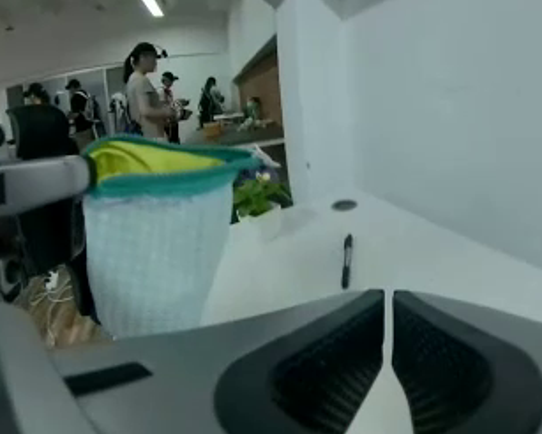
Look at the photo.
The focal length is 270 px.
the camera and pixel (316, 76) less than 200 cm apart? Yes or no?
yes
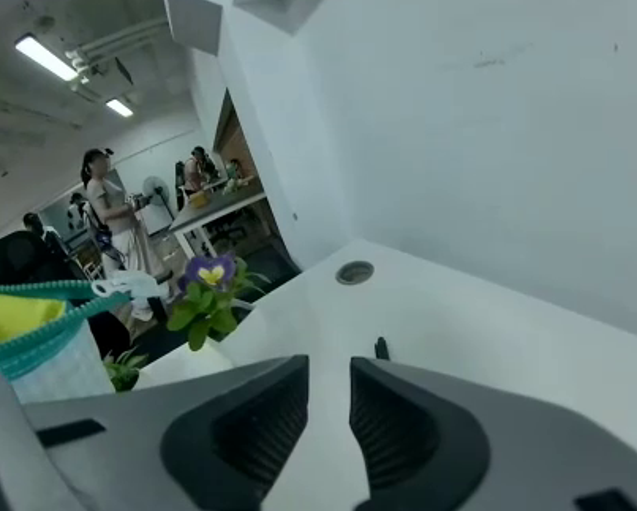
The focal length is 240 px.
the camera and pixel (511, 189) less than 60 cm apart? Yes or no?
yes
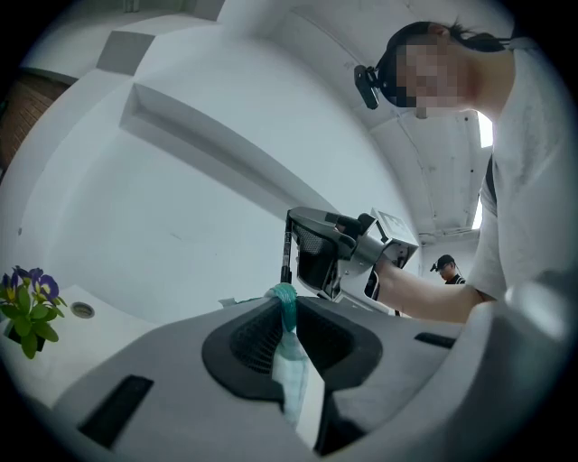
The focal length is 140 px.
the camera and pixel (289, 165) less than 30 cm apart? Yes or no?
no
